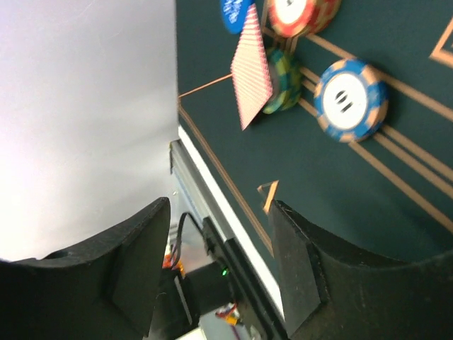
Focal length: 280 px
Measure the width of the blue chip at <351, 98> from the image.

The physical width of the blue chip at <351, 98> comes out to 3.7cm.

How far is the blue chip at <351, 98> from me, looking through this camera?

The blue chip at <351, 98> is at a depth of 13.6cm.

